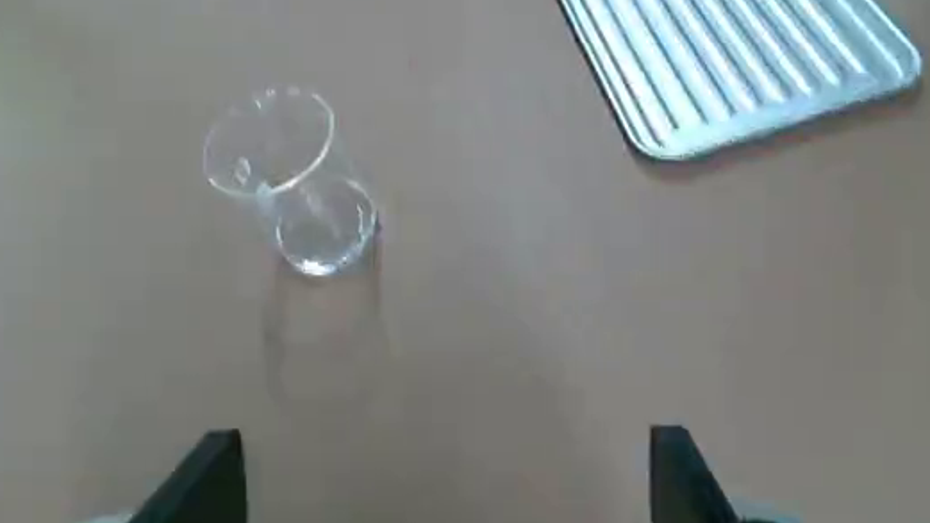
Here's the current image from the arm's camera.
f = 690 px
- How far ahead, along the approach direction, is the ribbed metal tray at x=725, y=33 from the gripper fingers? Measure in m.
= 0.364
- In the picture from the camera on the wrist, what's the up/down difference between the ribbed metal tray at x=725, y=33 and the gripper's direction line? Measure in m. Count down as positive.
= -0.127
- Q: lateral offset of the ribbed metal tray at x=725, y=33 from the end effector's fingertips. Measure in m. Count left as positive.
= -0.178
